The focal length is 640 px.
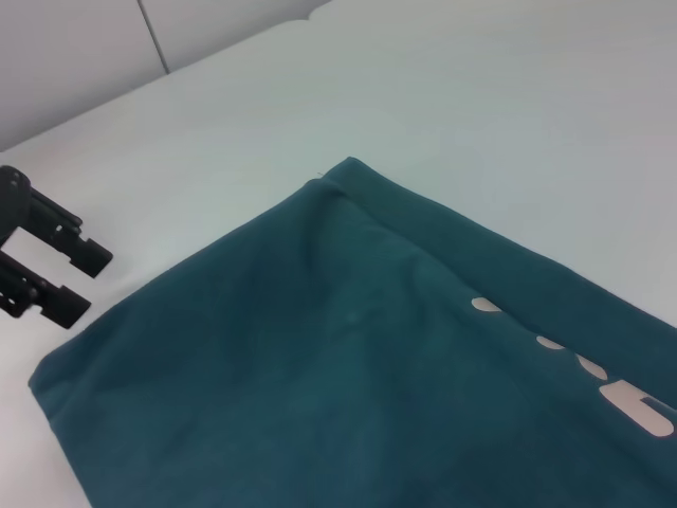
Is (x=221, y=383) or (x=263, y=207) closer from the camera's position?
(x=221, y=383)

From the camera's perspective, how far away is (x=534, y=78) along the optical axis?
50.7 centimetres

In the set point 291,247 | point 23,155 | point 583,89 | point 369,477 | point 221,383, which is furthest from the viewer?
point 23,155

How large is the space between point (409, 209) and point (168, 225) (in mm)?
173

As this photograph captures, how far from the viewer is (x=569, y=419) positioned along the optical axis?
27.9 centimetres

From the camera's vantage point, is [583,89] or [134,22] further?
[134,22]

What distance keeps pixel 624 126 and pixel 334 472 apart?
307mm

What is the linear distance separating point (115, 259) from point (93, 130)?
0.210 metres

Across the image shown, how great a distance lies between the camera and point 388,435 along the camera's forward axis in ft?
0.956

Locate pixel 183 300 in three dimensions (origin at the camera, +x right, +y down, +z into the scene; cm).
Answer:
(-9.4, 2.5, 37.3)

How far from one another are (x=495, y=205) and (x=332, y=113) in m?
0.188

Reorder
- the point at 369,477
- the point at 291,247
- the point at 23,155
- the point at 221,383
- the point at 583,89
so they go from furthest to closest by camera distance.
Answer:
the point at 23,155
the point at 583,89
the point at 291,247
the point at 221,383
the point at 369,477

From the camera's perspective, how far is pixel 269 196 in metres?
0.458

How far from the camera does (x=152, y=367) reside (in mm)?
345

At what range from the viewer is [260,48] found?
26.07 inches

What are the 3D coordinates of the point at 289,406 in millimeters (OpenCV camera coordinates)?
(-27, 73, 314)

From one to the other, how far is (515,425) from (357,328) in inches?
3.82

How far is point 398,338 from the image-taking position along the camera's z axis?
1.084 feet

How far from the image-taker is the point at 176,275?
386 millimetres

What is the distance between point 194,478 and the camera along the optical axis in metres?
0.295

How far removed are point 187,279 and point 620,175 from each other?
27.2 cm

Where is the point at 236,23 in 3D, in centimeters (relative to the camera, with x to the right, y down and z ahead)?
(-11.8, -25.4, 70.2)

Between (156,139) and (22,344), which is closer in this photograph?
(22,344)
